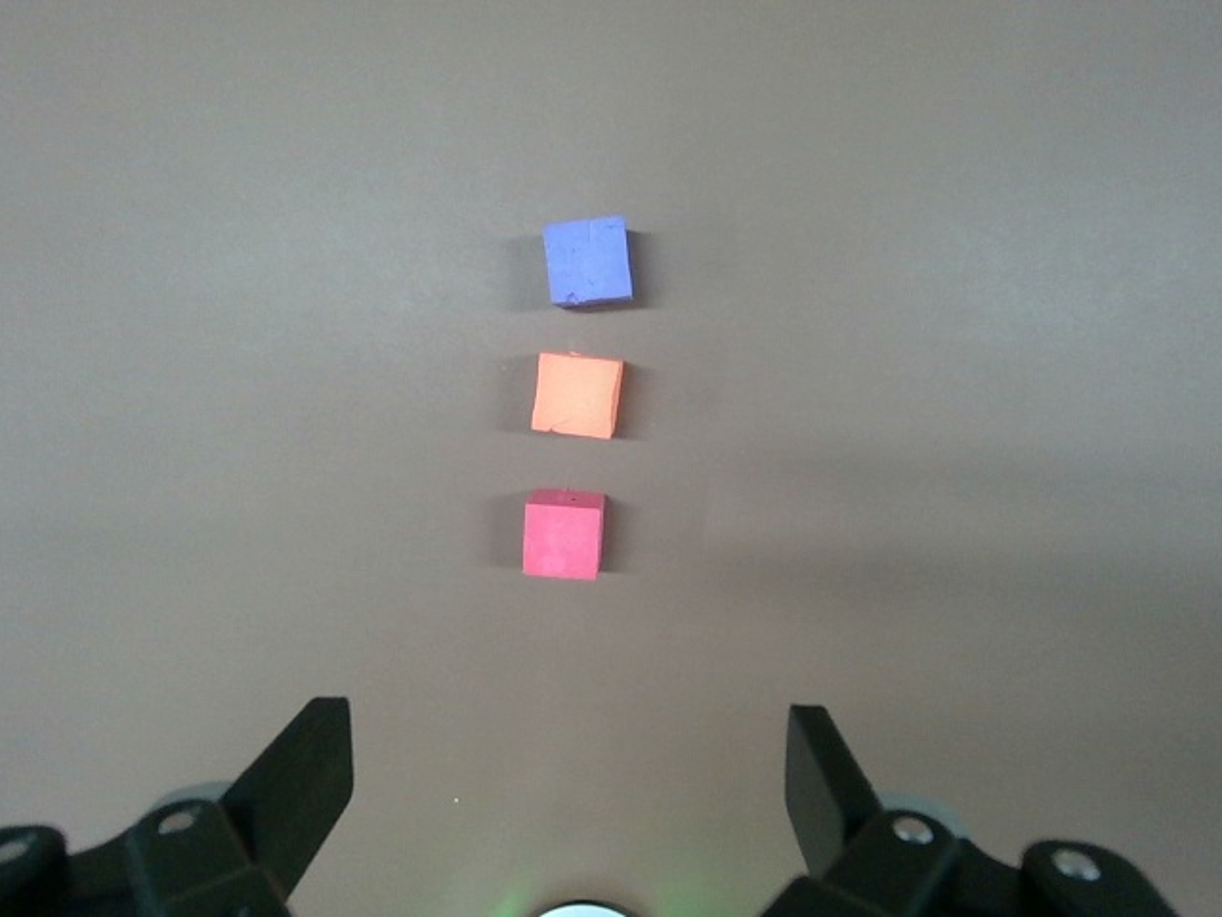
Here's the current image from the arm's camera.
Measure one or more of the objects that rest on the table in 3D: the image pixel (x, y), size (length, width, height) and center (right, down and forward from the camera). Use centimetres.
- pink cube: [564, 528]; [6.4, 5.9, 5.7]; [-3.6, 6.0, 61.7] cm

